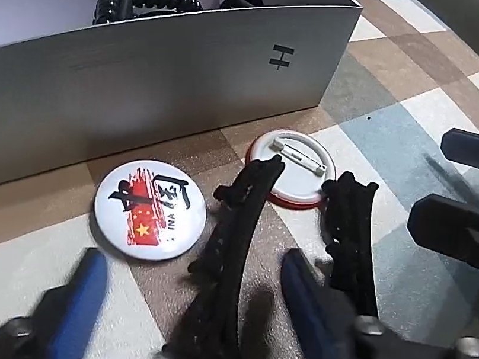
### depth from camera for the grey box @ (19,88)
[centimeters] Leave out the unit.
10.6

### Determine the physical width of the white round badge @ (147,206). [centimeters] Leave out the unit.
4.2

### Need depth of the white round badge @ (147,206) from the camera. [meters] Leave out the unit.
0.134

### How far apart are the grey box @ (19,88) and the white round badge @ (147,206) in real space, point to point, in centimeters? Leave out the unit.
6.2

